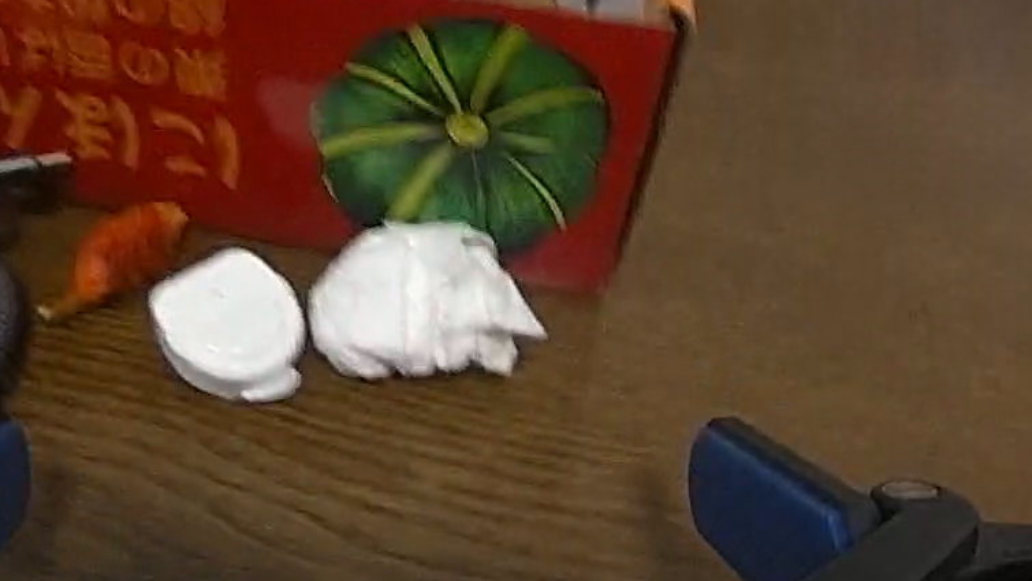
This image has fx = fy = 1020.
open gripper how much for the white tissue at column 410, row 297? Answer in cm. Probably around 4.3 cm.
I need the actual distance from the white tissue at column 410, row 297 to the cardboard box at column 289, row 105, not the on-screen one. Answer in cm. About 4.7 cm apart.
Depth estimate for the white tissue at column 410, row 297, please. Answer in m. Roughly 0.198 m from the viewpoint.
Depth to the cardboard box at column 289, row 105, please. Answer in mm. 209 mm or so.
